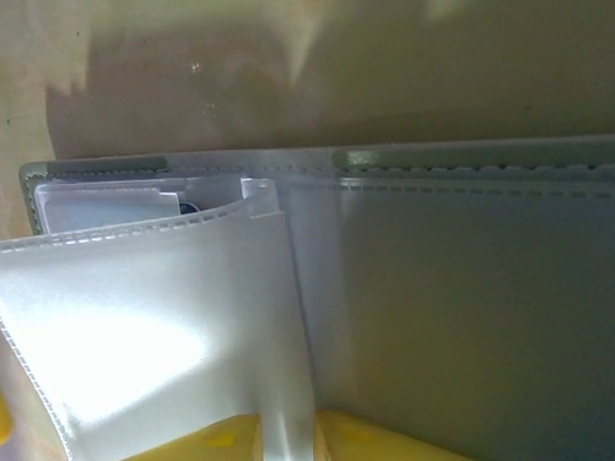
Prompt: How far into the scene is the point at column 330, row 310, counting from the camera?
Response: 0.085 metres, roughly.

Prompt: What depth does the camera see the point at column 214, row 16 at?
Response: Maybe 0.083 metres.

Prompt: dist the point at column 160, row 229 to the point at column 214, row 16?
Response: My estimate is 0.039 metres.

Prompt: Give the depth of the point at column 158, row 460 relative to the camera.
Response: Looks like 0.069 metres.

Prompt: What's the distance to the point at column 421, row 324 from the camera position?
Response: Estimated at 0.075 metres.

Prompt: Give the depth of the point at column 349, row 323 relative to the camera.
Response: Estimated at 0.083 metres.

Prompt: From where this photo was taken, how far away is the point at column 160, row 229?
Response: Its depth is about 0.086 metres.

